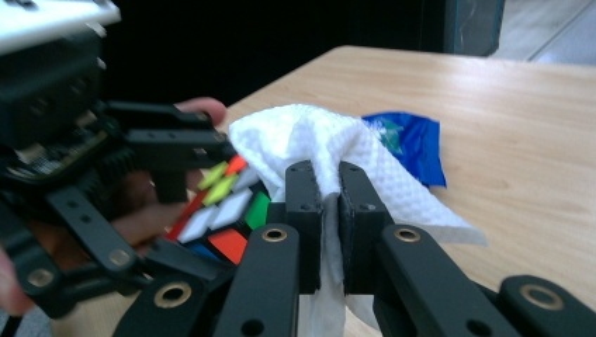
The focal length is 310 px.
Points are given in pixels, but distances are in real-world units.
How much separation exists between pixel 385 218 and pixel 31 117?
12.5 cm

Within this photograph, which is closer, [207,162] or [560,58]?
[207,162]

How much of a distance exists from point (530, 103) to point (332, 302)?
0.371 meters

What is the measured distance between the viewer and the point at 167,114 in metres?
0.164

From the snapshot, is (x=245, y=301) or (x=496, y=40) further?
(x=496, y=40)

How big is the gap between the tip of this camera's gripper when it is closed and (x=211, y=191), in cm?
5.0

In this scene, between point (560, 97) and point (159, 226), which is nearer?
point (159, 226)

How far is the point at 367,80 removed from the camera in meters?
0.477

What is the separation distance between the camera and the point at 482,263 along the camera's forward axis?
0.210 metres

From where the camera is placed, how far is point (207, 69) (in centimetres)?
94.4

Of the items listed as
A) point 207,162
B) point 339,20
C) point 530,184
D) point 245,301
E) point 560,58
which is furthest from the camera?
point 560,58

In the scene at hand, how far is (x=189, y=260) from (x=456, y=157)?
0.905ft

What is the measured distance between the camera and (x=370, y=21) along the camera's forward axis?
1.347 m

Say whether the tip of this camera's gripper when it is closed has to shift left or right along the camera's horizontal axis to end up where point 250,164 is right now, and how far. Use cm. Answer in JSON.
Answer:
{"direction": "left", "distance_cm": 2.7}

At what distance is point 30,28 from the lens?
0.098m

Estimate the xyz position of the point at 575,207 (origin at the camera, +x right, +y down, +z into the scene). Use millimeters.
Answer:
(208, 28, 226)

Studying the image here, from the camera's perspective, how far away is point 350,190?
8.3 centimetres

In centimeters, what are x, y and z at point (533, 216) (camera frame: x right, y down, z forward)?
(17.9, 3.6, 22.8)

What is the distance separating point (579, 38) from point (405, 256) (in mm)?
2465

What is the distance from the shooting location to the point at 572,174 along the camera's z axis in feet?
0.816

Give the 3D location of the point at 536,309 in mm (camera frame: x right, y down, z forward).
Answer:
(40, 23, 50)

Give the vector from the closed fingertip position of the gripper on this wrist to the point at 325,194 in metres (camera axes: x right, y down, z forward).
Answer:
(-0.001, -0.001, -0.024)

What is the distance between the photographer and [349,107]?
0.426m

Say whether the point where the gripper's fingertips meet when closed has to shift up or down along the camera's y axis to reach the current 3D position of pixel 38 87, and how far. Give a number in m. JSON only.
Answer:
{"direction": "up", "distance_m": 0.036}

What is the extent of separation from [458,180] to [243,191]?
0.236 m

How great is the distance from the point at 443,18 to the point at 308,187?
1.469 m

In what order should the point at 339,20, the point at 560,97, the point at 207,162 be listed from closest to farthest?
the point at 207,162 → the point at 560,97 → the point at 339,20
